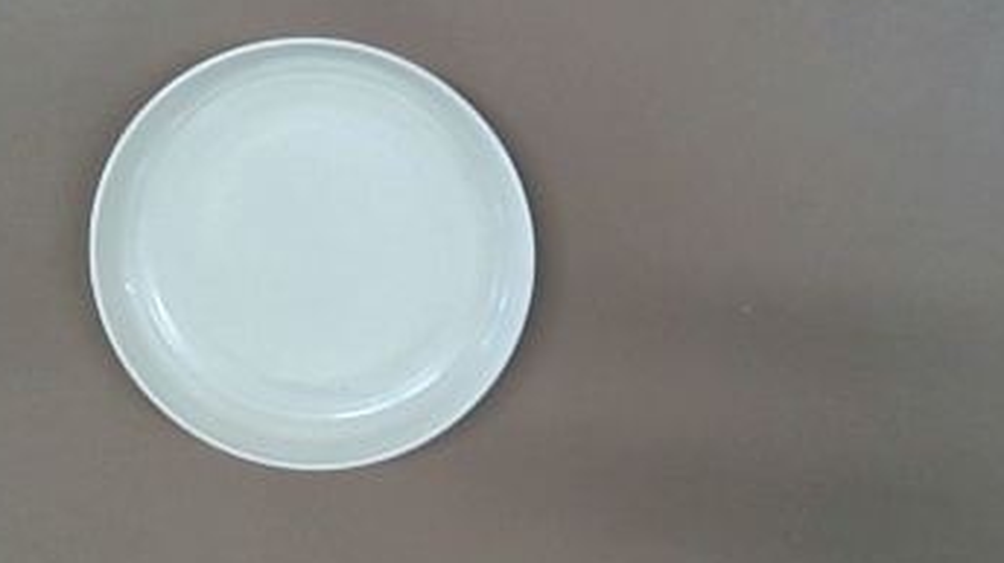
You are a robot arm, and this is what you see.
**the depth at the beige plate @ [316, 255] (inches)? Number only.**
20.7

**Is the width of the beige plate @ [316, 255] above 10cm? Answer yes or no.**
yes

